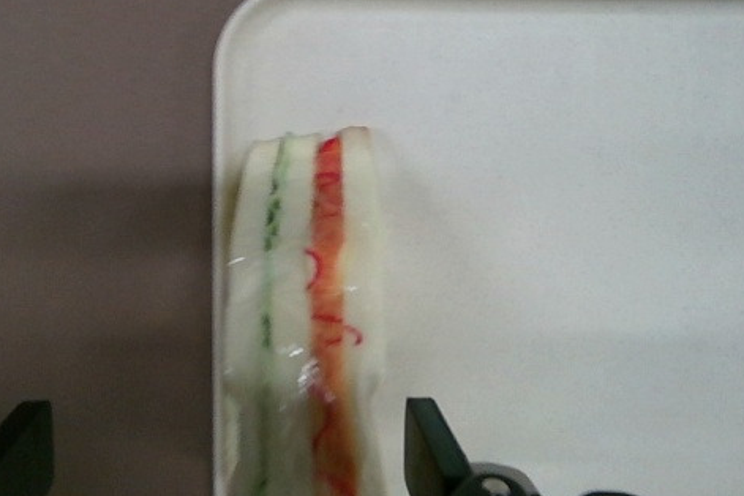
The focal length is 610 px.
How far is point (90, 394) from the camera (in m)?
0.26
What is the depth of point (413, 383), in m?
0.25
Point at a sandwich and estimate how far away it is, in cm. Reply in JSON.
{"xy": [304, 334], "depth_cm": 18.6}
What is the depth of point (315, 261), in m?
0.20
